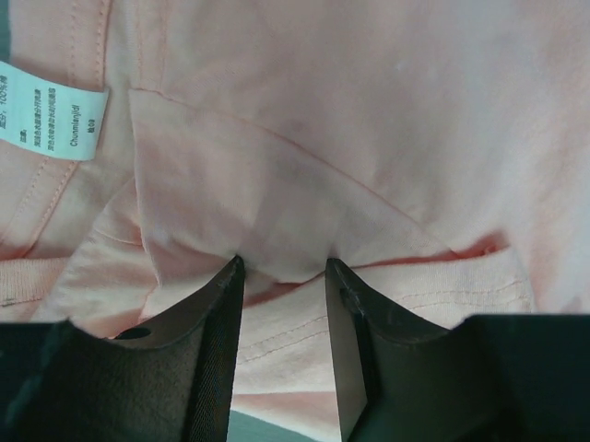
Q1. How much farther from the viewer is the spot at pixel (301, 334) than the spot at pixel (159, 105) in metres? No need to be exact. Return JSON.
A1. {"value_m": 0.04}

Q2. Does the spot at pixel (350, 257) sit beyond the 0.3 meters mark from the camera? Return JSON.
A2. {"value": false}

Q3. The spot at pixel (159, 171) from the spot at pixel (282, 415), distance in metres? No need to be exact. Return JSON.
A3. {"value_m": 0.14}

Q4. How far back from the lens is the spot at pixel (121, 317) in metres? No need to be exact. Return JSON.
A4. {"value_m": 0.17}

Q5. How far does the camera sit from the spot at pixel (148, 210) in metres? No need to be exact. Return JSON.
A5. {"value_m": 0.15}

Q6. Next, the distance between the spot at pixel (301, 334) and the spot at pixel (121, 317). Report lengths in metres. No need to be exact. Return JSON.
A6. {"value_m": 0.08}

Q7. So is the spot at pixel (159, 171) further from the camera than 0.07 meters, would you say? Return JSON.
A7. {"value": true}

